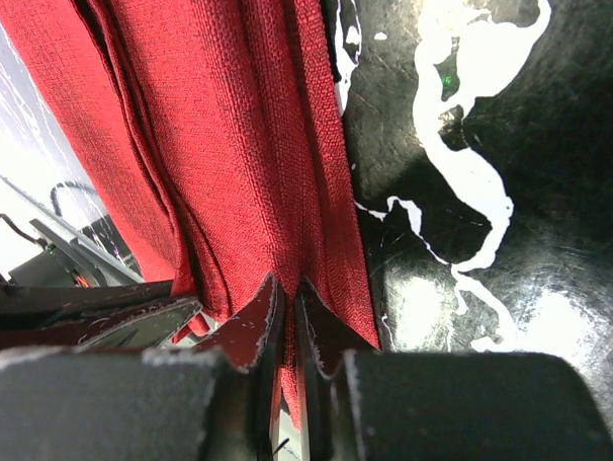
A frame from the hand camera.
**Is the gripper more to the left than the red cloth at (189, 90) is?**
No

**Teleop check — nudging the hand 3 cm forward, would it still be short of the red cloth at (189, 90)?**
Yes

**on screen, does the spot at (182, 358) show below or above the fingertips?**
Below

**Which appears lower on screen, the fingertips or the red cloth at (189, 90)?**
The fingertips

